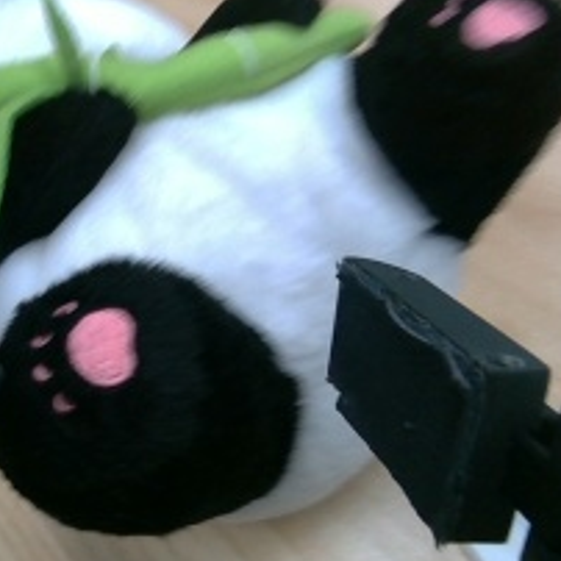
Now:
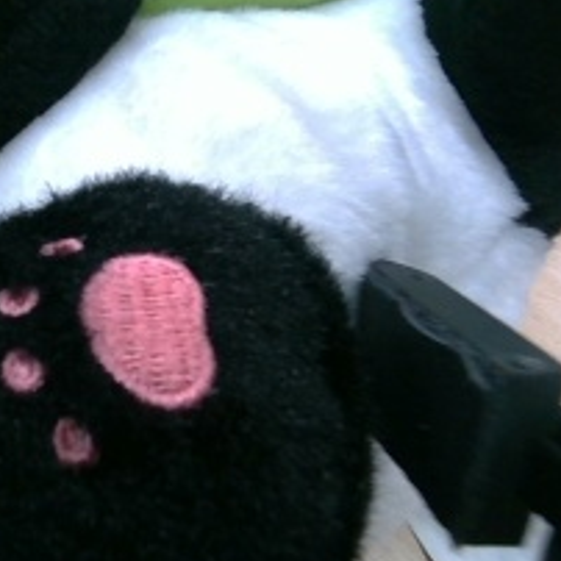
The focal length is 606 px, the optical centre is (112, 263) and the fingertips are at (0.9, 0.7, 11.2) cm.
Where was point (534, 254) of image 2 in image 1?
[451, 254]
